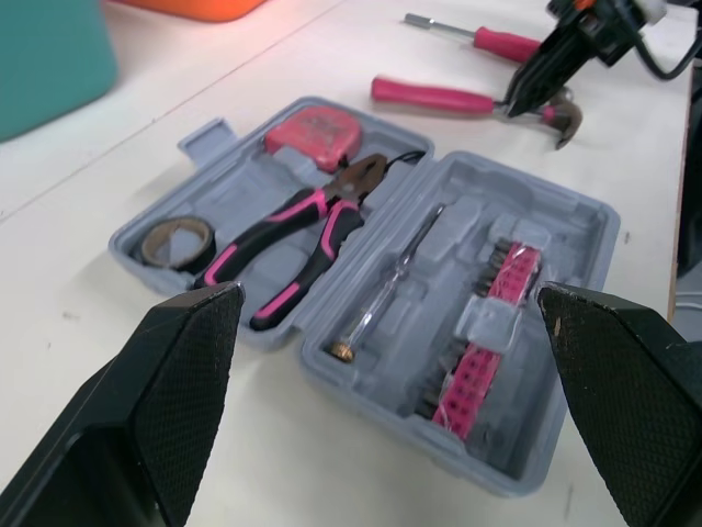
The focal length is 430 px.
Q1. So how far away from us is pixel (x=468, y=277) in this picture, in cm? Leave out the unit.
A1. 24.7

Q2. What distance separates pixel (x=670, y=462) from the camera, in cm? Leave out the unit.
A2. 6.1

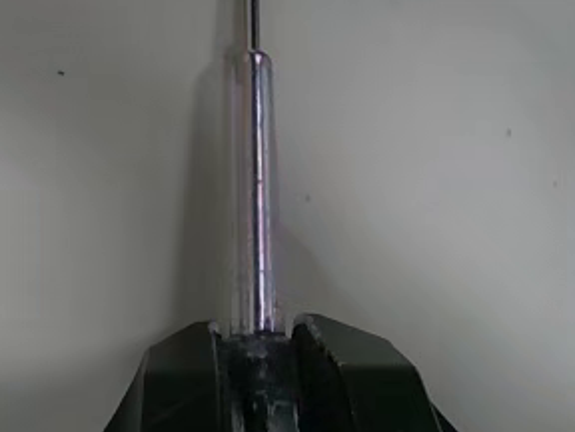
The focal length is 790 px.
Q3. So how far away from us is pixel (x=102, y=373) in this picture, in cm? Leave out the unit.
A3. 9.8

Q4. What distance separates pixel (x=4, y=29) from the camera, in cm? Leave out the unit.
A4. 10.2

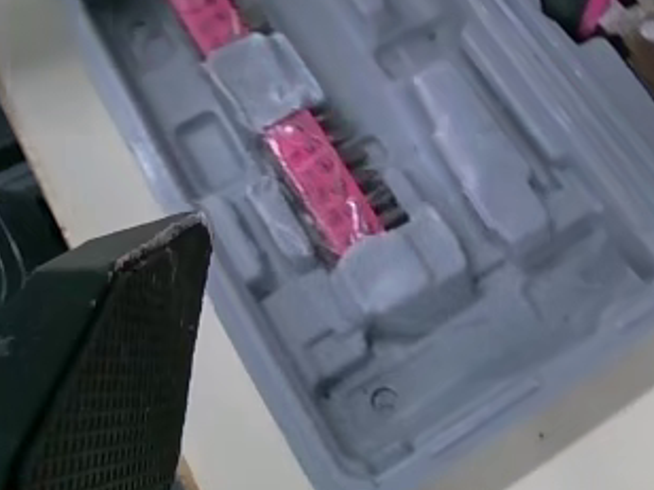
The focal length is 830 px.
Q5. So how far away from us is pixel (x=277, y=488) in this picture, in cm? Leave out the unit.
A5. 24.0

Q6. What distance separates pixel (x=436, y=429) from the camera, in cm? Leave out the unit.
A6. 22.4

